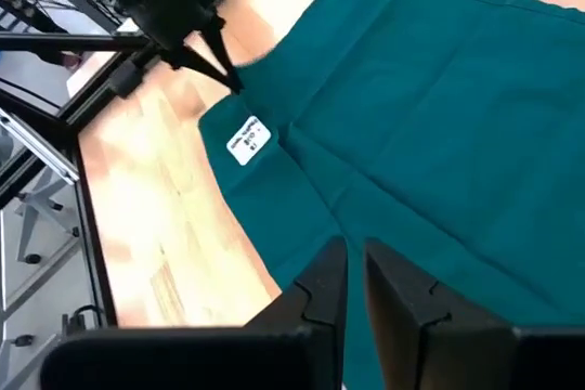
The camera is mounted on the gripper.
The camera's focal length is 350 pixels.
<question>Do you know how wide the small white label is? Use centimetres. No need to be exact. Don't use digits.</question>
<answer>five centimetres</answer>
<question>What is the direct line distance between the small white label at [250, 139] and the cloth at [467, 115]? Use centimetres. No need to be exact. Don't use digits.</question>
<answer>twenty-four centimetres</answer>
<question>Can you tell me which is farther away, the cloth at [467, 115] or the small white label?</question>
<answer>the small white label</answer>
